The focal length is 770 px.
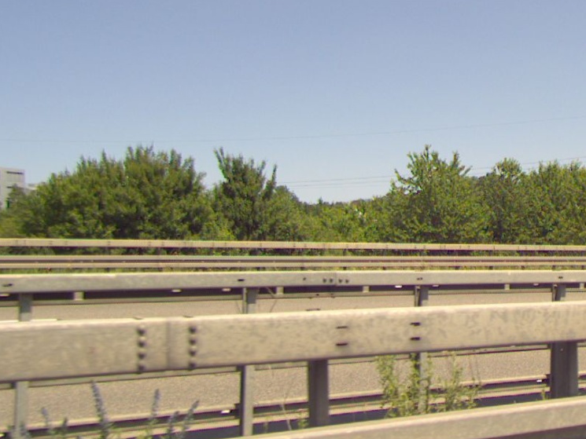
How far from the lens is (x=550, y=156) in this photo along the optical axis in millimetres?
49939

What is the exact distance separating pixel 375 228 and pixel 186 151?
12.1 metres

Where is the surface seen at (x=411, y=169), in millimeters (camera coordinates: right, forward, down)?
(7449, 48421, -3060)

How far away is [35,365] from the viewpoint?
276cm

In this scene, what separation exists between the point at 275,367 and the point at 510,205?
48471 millimetres

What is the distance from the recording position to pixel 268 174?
1755 inches

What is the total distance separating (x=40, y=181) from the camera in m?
41.7

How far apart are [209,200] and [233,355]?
1635 inches

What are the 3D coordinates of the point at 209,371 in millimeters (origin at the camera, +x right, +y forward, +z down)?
(-293, 2985, 539)

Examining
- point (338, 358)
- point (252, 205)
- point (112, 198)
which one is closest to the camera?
point (338, 358)

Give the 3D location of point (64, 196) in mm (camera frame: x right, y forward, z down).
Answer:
(-10771, 41345, -1058)

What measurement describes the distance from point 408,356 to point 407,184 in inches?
1826

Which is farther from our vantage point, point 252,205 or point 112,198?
point 252,205

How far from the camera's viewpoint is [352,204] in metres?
49.4

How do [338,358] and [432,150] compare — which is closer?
[338,358]

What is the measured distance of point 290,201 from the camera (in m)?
45.9

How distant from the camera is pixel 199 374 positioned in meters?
2.96

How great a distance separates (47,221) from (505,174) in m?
26.5

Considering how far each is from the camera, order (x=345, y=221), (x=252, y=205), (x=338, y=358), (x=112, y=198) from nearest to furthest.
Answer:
(x=338, y=358)
(x=112, y=198)
(x=252, y=205)
(x=345, y=221)

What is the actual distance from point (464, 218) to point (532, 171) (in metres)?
8.79

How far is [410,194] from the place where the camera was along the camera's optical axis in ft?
156

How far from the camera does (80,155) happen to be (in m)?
43.7

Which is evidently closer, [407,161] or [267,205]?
[267,205]
